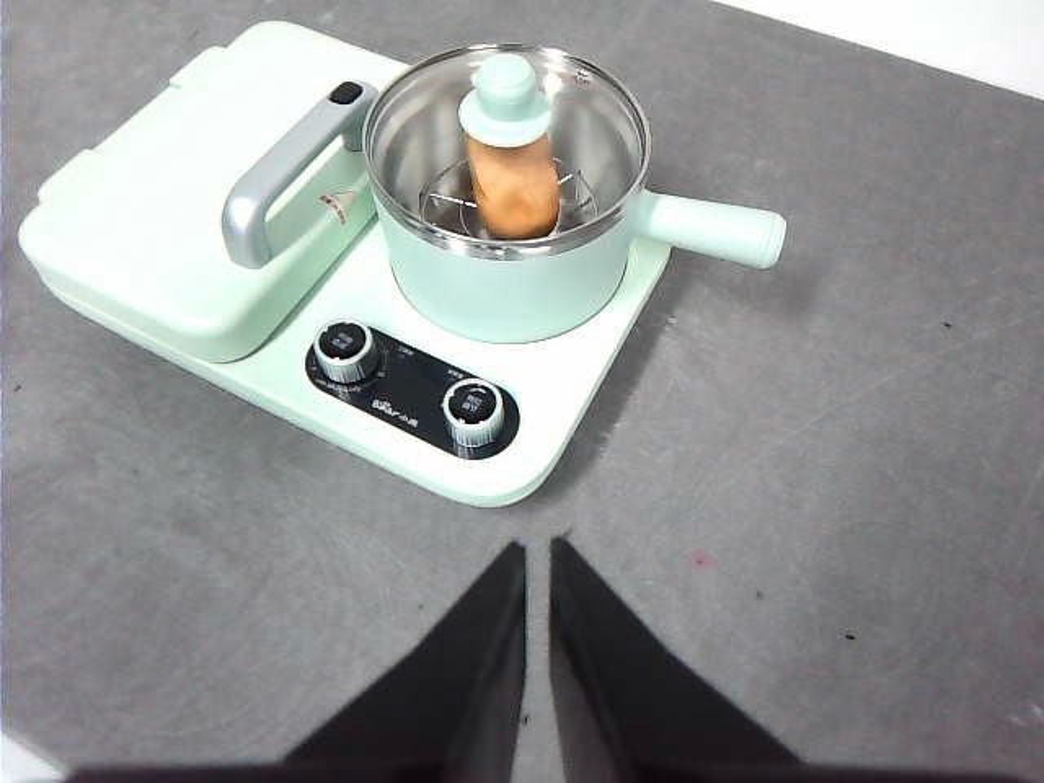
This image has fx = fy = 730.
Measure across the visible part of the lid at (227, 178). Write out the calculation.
Real span ≈ 24.8 cm
Edge pixels: (106, 315), (347, 45)
Span in pixels = √((347 − 106)² + (315 − 45)²) = 362 px
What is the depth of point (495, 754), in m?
0.09
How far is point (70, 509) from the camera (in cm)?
44.2
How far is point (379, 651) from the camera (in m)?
0.40
